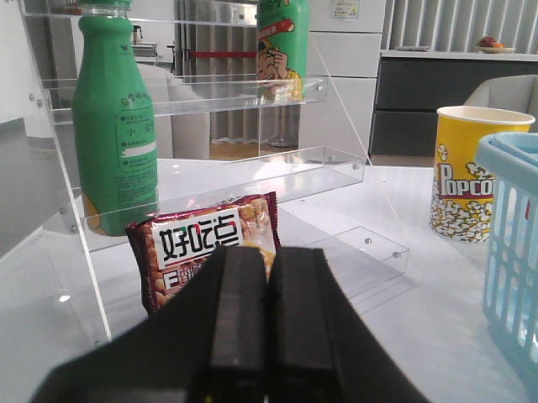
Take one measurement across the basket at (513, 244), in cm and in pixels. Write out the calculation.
Physical size ≈ 20.5 cm
Edge pixels: (506, 132), (506, 357)
Size in pixels = 357 - 132 = 225 px
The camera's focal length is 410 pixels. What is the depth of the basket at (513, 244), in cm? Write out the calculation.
Depth = focal length × physical size / size in pixels = 410 × 20.5 / 225 = 37.4 cm
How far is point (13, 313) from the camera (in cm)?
41.8
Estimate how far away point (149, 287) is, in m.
0.330
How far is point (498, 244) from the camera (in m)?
0.380
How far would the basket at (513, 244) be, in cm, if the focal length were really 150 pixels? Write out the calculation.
Depth = focal length × physical size / size in pixels = 150 × 20.5 / 225 = 13.7 cm
